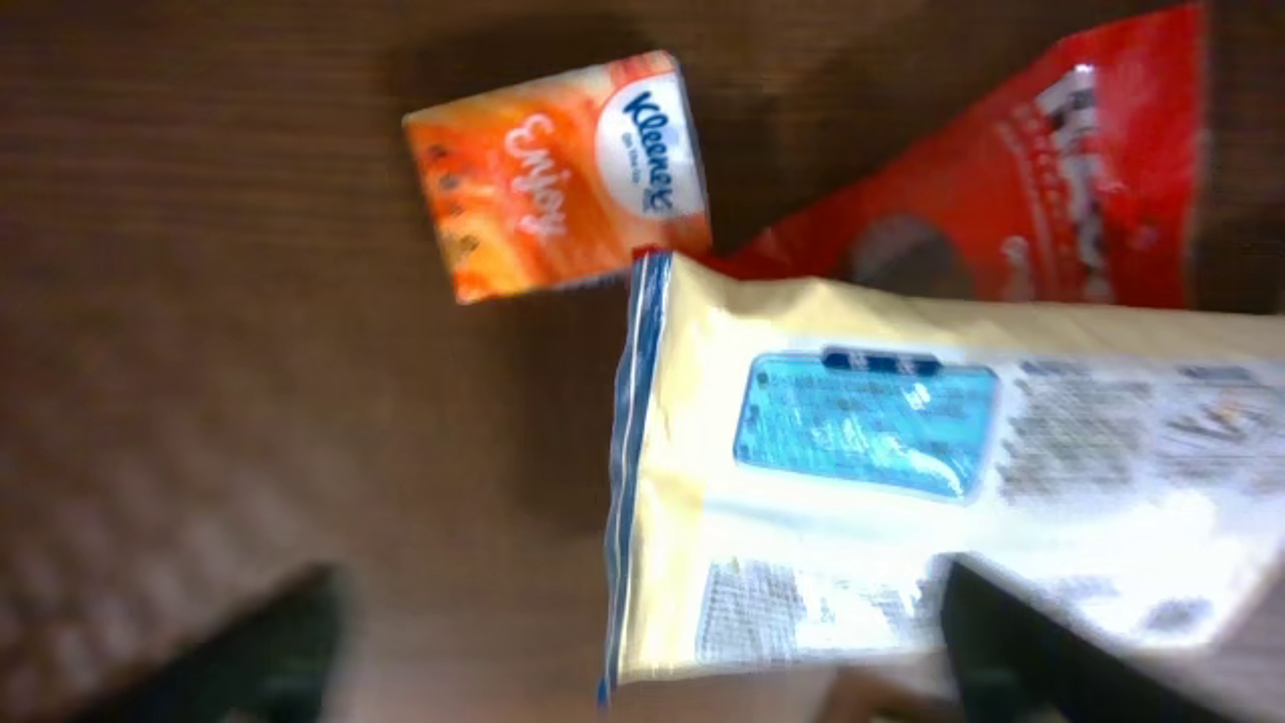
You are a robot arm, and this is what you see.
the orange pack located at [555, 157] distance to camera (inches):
6.8
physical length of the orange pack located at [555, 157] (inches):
2.9
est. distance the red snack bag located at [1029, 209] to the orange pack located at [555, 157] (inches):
5.0
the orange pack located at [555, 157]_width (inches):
2.1
